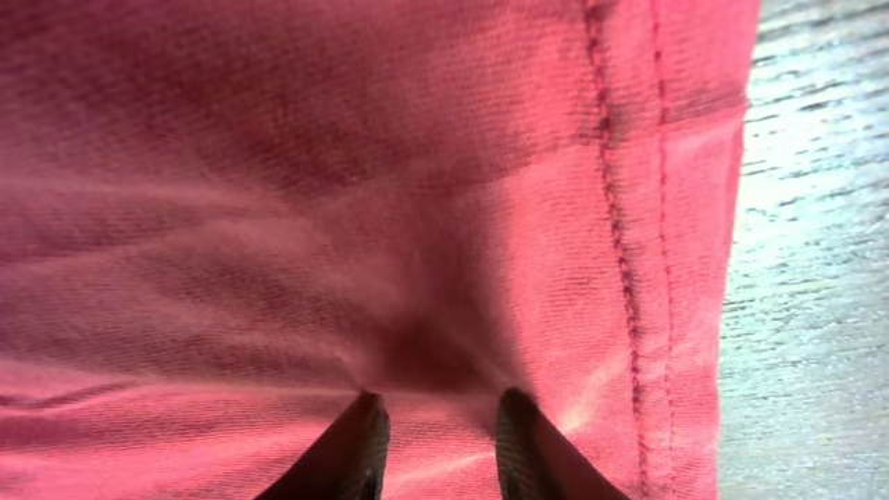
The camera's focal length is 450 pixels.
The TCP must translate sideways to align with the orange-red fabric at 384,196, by 0.8 cm to the left.
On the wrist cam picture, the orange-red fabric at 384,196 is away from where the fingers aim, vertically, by 5.1 cm up.
